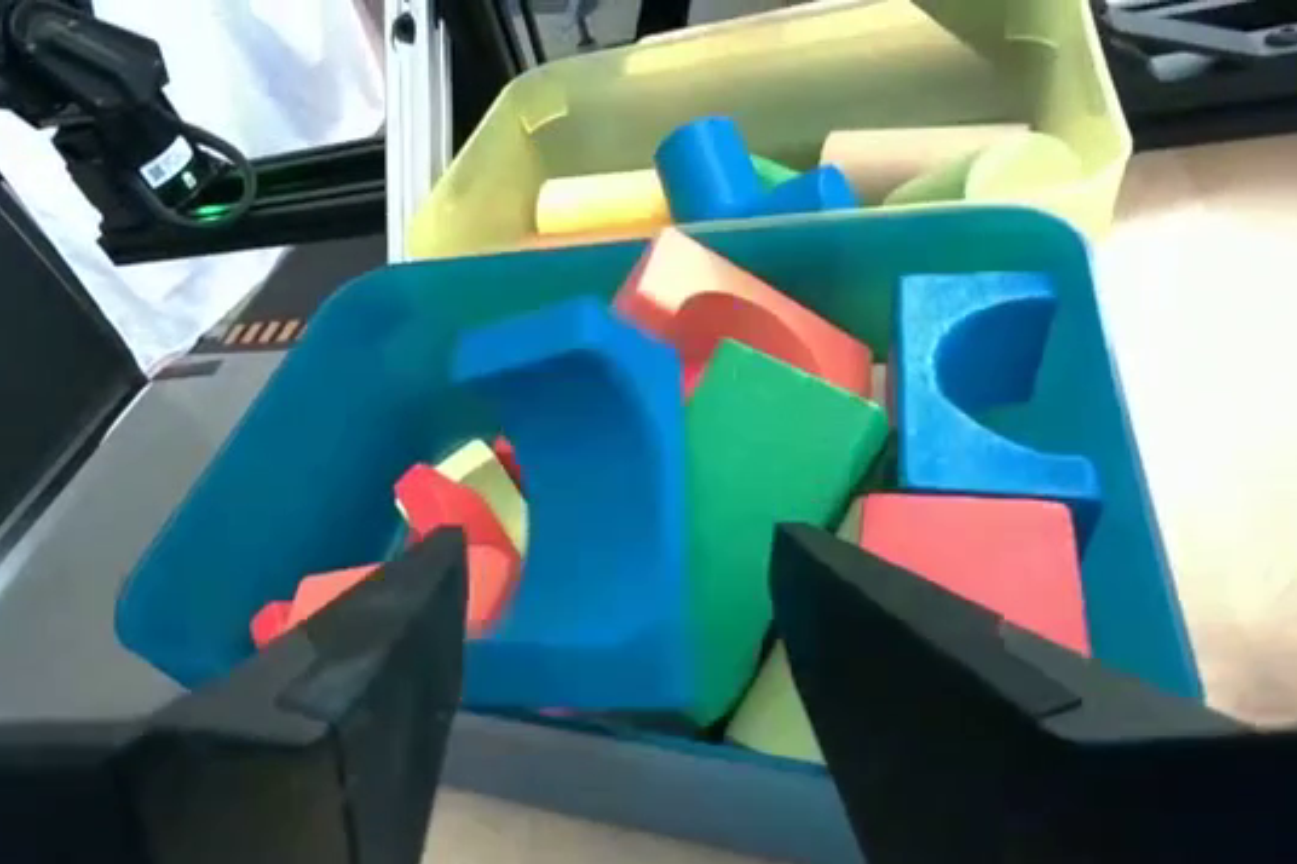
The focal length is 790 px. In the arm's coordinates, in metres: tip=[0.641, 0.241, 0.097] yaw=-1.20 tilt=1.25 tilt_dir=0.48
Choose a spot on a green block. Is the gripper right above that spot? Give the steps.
Green block: at (785, 436)
Spot straight below the gripper: (636, 641)
Gap right in the picture ~ 0.030 m
Gap up in the picture ~ 0.034 m
Picture right, in the arm's axes = (cos(yaw), sin(yaw)) = (cos(-1.20), sin(-1.20)) = (0.362, -0.932)
Picture up, in the arm's axes = (-sin(yaw), cos(yaw)) = (0.932, 0.362)
Move = gap right * picture right + gap up * picture up = 0.030 * (0.362, -0.932) + 0.034 * (0.932, 0.362) = (0.043, -0.016) m
Goal = tip + move = (0.641, 0.241) + (0.043, -0.016) = (0.684, 0.225) m
Length of the move = sqrt(0.043**2 + (-0.016)**2) = 0.046 m
Lined up (within 0.02 m)? 0.046 >= 0.02, so no
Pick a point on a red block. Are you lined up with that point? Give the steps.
Red block: at (988, 545)
Spot straight below the gripper: (636, 641)
Gap right in the picture ~ 0.054 m
Gap up in the picture ~ 0.008 m
Picture right, in the arm's axes = (cos(yaw), sin(yaw)) = (cos(-1.20), sin(-1.20)) = (0.362, -0.932)
Picture up, in the arm's axes = (-sin(yaw), cos(yaw)) = (0.932, 0.362)
Move = gap right * picture right + gap up * picture up = 0.054 * (0.362, -0.932) + 0.008 * (0.932, 0.362) = (0.027, -0.047) m
Goal = tip + move = (0.641, 0.241) + (0.027, -0.047) = (0.668, 0.194) m
Length of the move = sqrt(0.027**2 + (-0.047)**2) = 0.054 m
Lined up (within 0.02 m)? 0.054 >= 0.02, so no
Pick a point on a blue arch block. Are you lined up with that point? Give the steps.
Blue arch block: at (971, 318)
Spot straight below the gripper: (636, 641)
Gap right in the picture ~ 0.073 m
Gap up in the picture ~ 0.062 m
Picture right, in the arm's axes = (cos(yaw), sin(yaw)) = (cos(-1.20), sin(-1.20)) = (0.362, -0.932)
Picture up, in the arm's axes = (-sin(yaw), cos(yaw)) = (0.932, 0.362)
Move = gap right * picture right + gap up * picture up = 0.073 * (0.362, -0.932) + 0.062 * (0.932, 0.362) = (0.084, -0.046) m
Goal = tip + move = (0.641, 0.241) + (0.084, -0.046) = (0.725, 0.195) m
Length of the move = sqrt(0.084**2 + (-0.046)**2) = 0.096 m
Lined up (within 0.02 m)? 0.096 >= 0.02, so no
